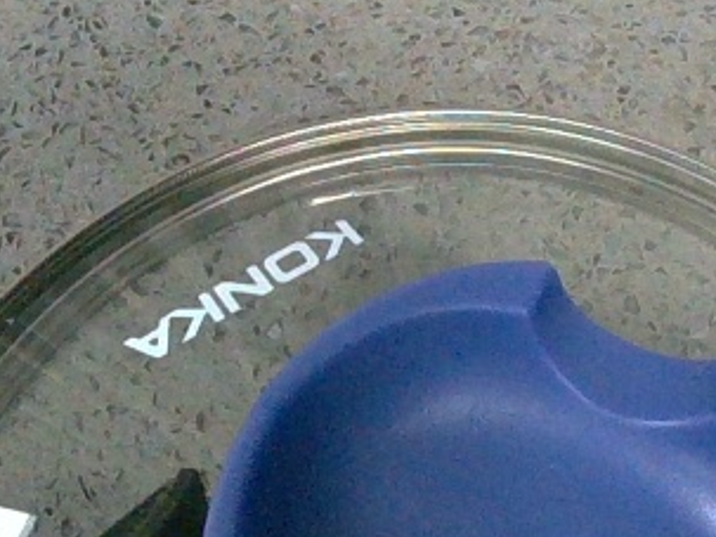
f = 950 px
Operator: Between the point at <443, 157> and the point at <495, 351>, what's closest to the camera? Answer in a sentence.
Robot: The point at <495, 351> is closer.
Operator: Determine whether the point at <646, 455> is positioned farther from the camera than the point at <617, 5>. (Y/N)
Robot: N.
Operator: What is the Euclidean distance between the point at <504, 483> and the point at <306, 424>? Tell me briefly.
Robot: Straight line: 1.9cm.
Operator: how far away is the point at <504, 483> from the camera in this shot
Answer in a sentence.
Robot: It's about 8.7cm away.
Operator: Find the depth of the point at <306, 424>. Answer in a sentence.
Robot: Its depth is about 8.6cm.
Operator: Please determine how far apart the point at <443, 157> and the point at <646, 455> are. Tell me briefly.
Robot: Looks like 8.2cm.
